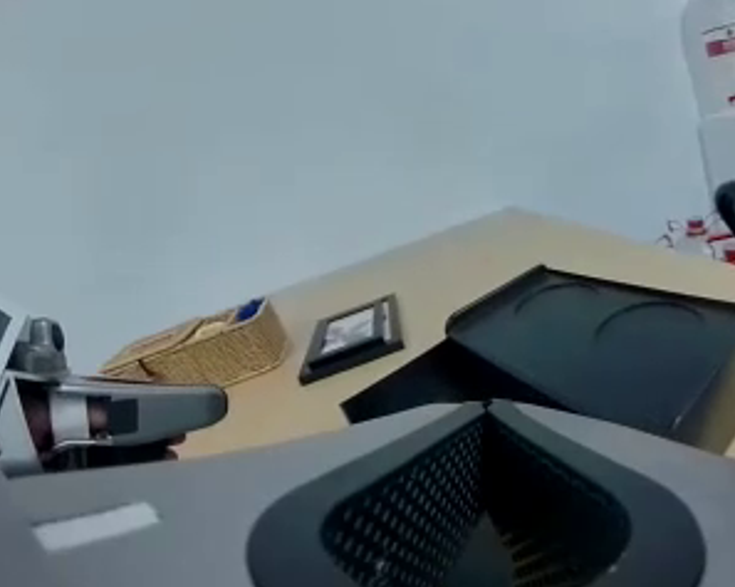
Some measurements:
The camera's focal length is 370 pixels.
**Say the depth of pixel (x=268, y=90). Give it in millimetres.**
It's about 966 mm away.

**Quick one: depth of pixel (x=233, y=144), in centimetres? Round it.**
It's roughly 101 cm from the lens.

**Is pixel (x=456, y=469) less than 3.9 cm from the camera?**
no

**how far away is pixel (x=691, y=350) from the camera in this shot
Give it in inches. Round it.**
I'd estimate 7 in.

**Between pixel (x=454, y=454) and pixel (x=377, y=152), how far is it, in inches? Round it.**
It's about 40 in.

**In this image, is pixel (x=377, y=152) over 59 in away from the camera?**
no

